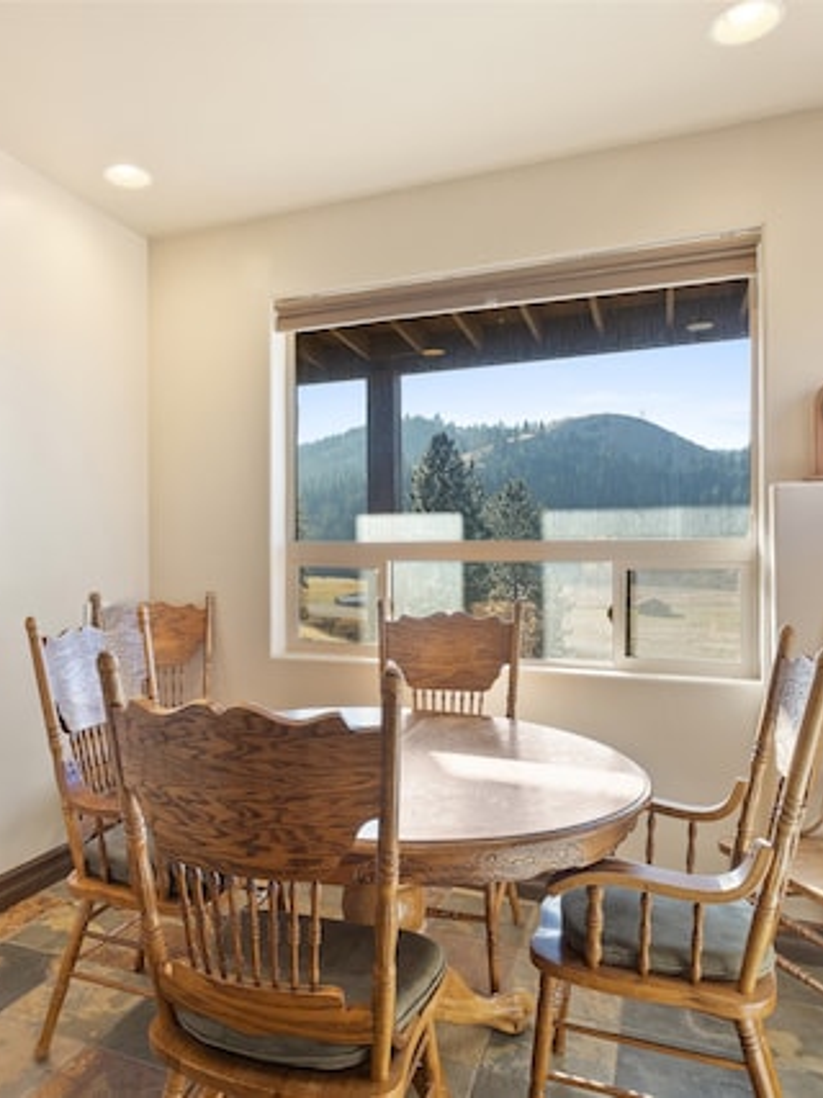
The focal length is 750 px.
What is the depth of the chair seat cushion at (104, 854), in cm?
183.9
